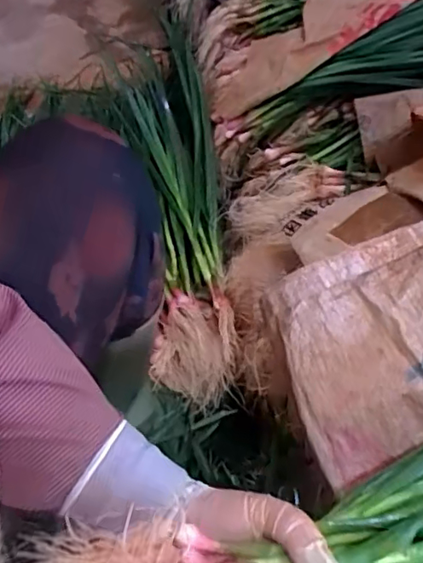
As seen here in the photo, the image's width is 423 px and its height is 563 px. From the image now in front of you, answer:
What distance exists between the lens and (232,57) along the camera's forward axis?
2.606ft

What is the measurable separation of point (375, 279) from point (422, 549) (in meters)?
0.197

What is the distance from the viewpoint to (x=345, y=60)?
65.7 centimetres

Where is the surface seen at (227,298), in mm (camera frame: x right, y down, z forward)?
(19, 20, 650)

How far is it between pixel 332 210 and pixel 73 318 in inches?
12.27

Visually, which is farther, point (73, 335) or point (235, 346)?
point (235, 346)

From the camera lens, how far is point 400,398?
0.383 m

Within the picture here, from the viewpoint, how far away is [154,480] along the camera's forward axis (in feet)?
1.050

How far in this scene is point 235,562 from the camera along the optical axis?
0.912 ft

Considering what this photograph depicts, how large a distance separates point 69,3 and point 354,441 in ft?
4.329

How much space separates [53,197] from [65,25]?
1.023 metres

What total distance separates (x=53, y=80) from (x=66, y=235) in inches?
33.65

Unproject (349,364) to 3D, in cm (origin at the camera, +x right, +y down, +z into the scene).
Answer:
(10.1, 6.1, 40.1)

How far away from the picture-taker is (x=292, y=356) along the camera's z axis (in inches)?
16.47

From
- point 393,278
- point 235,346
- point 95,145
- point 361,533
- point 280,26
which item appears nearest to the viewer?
point 361,533

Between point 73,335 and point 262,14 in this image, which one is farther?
point 262,14

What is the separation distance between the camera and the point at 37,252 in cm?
36.0

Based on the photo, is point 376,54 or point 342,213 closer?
point 342,213

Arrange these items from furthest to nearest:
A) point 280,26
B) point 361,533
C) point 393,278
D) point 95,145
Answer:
point 280,26 → point 393,278 → point 95,145 → point 361,533

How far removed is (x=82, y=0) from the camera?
4.354 ft

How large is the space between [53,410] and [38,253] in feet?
0.353

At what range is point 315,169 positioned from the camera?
66.0cm

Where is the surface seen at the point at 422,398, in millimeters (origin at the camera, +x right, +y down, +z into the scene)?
(145, 80, 379)
